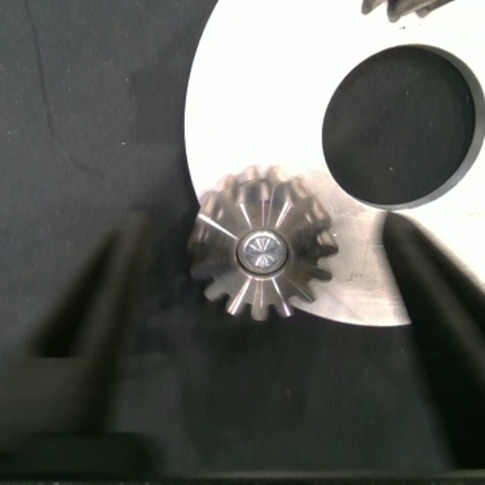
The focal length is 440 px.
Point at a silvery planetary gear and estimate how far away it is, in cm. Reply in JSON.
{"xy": [263, 256], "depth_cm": 11.5}
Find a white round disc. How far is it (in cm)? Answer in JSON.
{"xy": [247, 121], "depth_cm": 13.7}
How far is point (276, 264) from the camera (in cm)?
11.6
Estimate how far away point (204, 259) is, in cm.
12.0
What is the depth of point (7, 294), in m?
0.172
